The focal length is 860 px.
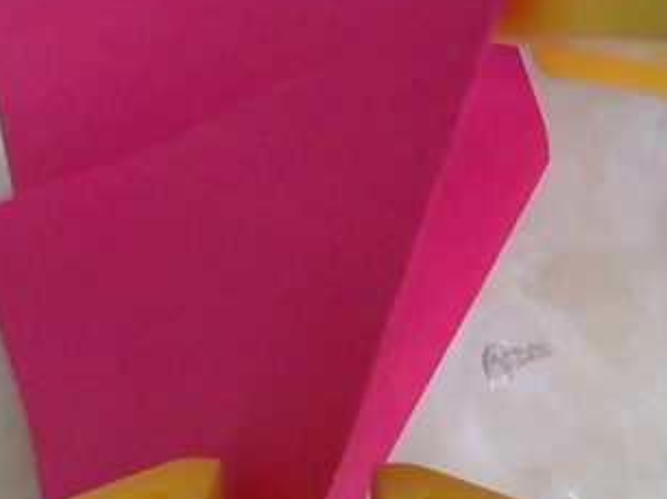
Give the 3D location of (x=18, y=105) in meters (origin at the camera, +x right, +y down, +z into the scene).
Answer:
(-0.049, -0.022, 0.129)

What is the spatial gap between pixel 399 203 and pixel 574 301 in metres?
0.042

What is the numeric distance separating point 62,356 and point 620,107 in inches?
4.49

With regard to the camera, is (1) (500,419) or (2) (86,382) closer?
(2) (86,382)

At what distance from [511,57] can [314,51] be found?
38mm

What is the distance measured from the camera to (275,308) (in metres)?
0.135

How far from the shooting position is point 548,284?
0.158 m

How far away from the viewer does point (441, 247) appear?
0.148 meters

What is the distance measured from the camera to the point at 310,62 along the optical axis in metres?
0.144

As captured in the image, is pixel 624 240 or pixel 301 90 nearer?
pixel 301 90

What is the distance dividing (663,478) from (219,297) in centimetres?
8.9

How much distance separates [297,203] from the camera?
0.139m

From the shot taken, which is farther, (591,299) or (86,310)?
(591,299)

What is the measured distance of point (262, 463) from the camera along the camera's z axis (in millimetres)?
132

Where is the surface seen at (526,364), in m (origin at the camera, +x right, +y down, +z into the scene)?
(0.034, 0.020, 0.154)

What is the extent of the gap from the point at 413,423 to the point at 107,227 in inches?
2.34

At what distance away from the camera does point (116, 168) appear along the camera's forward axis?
131 millimetres

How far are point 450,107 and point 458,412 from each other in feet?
0.168

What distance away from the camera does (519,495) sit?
0.150m

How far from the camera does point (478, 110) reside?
153mm

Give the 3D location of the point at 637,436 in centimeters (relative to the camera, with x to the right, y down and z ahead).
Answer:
(5.5, 3.4, 16.0)
